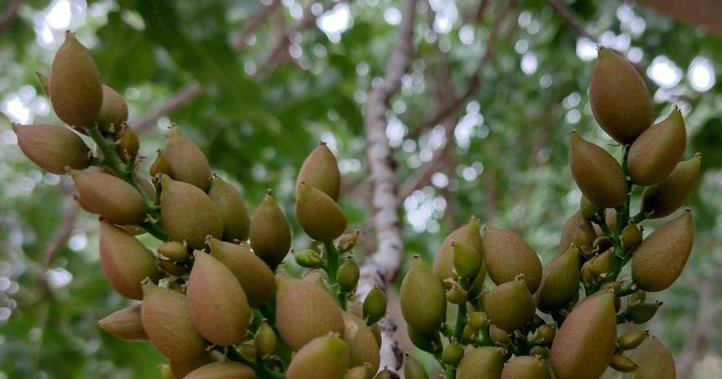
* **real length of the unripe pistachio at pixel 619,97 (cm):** 1.9
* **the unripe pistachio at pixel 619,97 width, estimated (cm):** 1.1
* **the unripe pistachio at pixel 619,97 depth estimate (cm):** 20.6
